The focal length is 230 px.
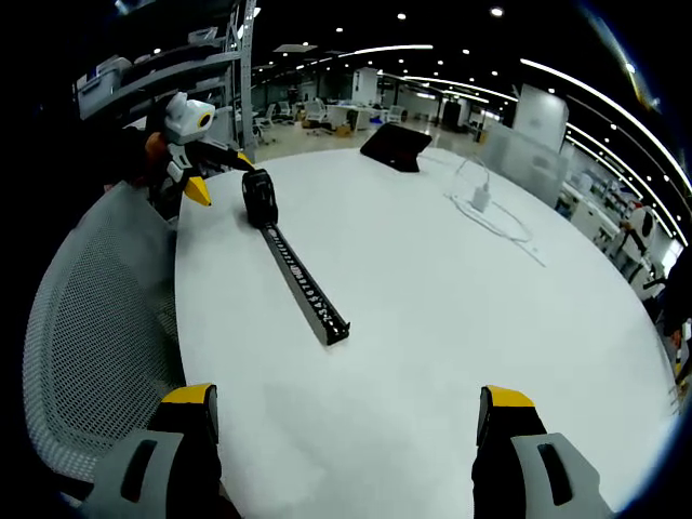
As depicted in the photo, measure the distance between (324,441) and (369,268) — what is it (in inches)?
8.36

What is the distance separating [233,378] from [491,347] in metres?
0.28

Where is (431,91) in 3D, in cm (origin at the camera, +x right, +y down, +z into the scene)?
(213.4, -466.1, 413.5)

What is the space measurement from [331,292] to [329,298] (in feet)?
0.03

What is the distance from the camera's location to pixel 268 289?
10.36 inches

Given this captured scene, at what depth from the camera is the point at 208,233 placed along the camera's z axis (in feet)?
1.12

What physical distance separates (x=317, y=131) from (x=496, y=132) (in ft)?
12.43

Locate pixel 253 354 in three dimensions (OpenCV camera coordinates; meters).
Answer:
(-0.093, 0.078, 0.202)

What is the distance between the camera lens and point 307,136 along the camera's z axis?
11.268ft

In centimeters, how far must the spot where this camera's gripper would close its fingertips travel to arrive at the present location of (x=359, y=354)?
8.8

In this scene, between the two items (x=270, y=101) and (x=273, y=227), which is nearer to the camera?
(x=273, y=227)

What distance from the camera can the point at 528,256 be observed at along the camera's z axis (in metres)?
0.36

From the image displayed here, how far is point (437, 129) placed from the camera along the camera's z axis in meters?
4.45

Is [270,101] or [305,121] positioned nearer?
[305,121]

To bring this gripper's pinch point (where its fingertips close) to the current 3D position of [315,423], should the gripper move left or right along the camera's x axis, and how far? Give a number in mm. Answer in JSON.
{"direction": "left", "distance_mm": 31}

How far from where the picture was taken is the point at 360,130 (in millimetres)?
3896

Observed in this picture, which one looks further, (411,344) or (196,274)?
(196,274)

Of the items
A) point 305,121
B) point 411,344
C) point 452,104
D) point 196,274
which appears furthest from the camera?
point 452,104

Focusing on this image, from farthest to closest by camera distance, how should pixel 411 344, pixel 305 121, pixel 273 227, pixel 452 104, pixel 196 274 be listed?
pixel 452 104 > pixel 305 121 > pixel 273 227 > pixel 196 274 > pixel 411 344

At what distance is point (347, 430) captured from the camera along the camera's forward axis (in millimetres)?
159

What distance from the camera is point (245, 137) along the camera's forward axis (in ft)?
2.98

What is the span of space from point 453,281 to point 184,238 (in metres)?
0.45

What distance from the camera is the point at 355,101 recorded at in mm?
4409

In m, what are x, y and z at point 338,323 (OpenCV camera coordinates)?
(-0.009, 0.048, 0.220)

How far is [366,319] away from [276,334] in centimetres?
9.6

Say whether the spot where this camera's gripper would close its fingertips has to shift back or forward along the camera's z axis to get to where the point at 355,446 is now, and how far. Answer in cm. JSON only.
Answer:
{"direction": "forward", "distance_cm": 2.4}

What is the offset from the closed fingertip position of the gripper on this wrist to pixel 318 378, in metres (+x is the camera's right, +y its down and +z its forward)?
(-0.031, 0.033, 0.066)
